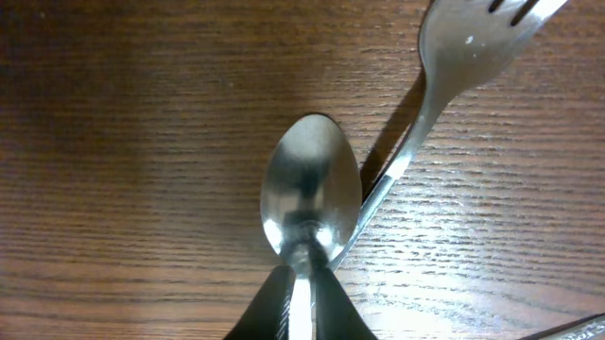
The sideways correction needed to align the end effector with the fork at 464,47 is 4.1 cm to the right.
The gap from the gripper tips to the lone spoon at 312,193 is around 2.9 cm.
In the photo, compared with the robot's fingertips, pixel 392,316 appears lower.
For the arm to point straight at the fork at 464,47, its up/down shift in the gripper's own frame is 6.7 cm up.
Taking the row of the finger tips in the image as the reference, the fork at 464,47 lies above it.
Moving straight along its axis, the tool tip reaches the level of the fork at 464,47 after 0.9 cm.
